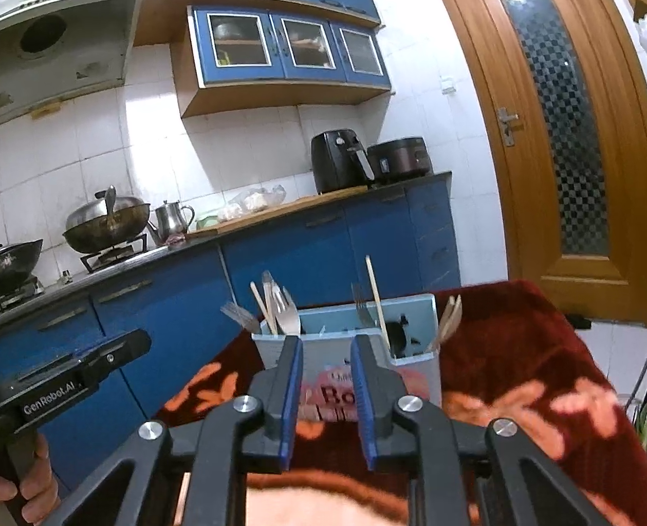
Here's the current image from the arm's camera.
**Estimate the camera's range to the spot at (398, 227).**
128.7 centimeters

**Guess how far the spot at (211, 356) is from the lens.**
81.7 centimeters

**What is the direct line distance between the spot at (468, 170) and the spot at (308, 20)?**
109.2 centimeters

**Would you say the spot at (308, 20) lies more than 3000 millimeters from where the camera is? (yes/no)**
no

